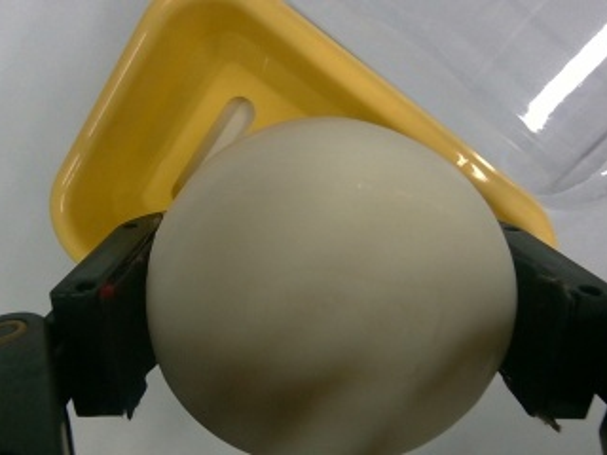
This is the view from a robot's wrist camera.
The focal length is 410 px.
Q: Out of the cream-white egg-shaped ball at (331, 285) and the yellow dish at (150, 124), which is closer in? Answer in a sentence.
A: Measured from the camera, the closer of the cream-white egg-shaped ball at (331, 285) and the yellow dish at (150, 124) is the cream-white egg-shaped ball.
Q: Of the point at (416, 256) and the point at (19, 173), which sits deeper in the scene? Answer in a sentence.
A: Of the two, the point at (416, 256) and the point at (19, 173), the farther is the point at (19, 173).
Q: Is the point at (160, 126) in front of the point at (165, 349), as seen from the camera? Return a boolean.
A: False
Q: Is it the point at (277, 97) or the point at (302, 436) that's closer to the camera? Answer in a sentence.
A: Looking at the point at (277, 97) and the point at (302, 436), the camera sits closer to the point at (302, 436).
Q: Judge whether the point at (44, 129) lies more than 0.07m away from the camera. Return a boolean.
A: True
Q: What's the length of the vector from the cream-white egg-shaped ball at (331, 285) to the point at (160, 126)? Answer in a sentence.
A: From the cream-white egg-shaped ball at (331, 285) to the point at (160, 126) it is 0.093m.
